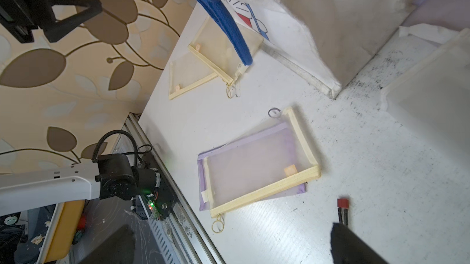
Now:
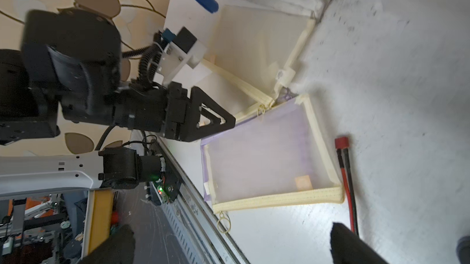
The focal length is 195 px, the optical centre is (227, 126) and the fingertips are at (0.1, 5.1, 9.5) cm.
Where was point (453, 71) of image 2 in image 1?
[429, 171]
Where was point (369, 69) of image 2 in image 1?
[370, 150]
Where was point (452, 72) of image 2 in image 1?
[428, 171]
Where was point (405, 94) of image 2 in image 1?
[394, 178]
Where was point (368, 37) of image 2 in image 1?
[372, 125]
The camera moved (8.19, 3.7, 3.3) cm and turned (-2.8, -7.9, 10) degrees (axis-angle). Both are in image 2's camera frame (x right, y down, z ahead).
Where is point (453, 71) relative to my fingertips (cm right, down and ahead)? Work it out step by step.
Match in image 1: (429, 171)
Lens distortion: small, but non-square pixels can throw off triangulation
Estimated depth ≈ 16.1 cm
Right of the camera ≈ 18.7 cm
Down from the camera ≈ -4.2 cm
Offset = (right, down, depth) − fingertips = (18.7, -4.2, 16.1) − (0.1, 5.1, 9.5) = (18.6, -9.3, 6.6) cm
Between the fingers? no
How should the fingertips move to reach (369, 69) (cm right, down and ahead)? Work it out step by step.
Match in image 1: (370, 150)
Lens distortion: small
Without the rotation = (370, 150) rotated by (2.8, 7.9, -10) degrees = (417, 112)
Parallax in x = 417 − 369 = 48 px
Pixels from centre = 417 − 227 = 190 px
Depth = (focal length × move right − pixels from centre × move ahead) ÷ parallax = (195 × 8.19 − 190 × 3.3) ÷ 48 = (1597.05 − 627) ÷ 48 = 970.05 ÷ 48 = 20.2 cm
Right of the camera ≈ 14.6 cm
Down from the camera ≈ -5.5 cm
Offset = (right, down, depth) − fingertips = (14.6, -5.5, 20.2) − (0.1, 5.1, 9.5) = (14.5, -10.6, 10.7) cm
Between the fingers? no
